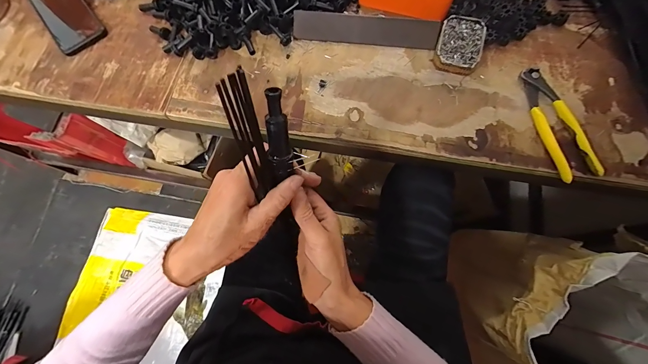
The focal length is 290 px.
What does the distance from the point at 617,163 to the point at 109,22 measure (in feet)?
2.539

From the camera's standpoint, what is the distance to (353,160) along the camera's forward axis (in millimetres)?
1137

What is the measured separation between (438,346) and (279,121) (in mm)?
389

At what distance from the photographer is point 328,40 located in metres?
0.445

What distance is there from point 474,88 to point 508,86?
4.7cm

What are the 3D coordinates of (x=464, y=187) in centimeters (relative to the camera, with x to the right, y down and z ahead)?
(58.0, 2.4, 117.5)

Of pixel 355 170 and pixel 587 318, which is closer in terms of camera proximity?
pixel 587 318

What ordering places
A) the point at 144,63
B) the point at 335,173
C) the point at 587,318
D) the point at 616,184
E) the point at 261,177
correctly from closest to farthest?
the point at 261,177 < the point at 616,184 < the point at 144,63 < the point at 587,318 < the point at 335,173

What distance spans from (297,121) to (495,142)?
272 millimetres

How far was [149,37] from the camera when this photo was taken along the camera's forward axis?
1.509 feet

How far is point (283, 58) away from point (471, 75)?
281mm

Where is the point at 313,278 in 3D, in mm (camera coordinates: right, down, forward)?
(-11, 99, 293)

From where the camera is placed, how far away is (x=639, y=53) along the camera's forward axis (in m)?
0.386

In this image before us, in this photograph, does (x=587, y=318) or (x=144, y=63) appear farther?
(x=587, y=318)

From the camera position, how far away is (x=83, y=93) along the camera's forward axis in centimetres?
43.8

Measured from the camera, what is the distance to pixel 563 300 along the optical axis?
0.370 m

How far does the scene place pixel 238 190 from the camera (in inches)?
9.58

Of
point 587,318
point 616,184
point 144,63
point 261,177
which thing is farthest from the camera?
point 587,318

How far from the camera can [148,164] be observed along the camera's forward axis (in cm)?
96.2

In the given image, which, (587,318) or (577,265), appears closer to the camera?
(577,265)

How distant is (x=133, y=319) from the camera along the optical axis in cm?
25.7

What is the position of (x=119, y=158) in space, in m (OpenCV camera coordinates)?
(-0.726, -0.083, 1.016)

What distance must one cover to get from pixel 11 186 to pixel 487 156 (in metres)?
1.696
